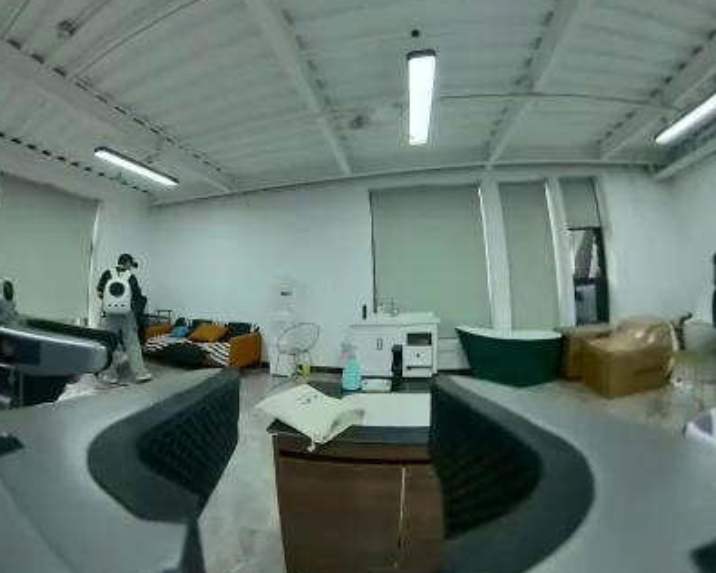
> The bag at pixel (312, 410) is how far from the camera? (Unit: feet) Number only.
2.7
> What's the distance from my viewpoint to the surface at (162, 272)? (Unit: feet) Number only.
13.5
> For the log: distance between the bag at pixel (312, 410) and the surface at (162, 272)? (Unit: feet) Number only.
15.4
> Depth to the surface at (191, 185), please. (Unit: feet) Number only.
12.7
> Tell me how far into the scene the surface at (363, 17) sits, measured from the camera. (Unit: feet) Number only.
4.1
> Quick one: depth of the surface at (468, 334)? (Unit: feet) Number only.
9.7
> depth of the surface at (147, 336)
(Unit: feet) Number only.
11.5
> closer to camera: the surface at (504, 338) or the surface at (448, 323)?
surface at (504, 338)
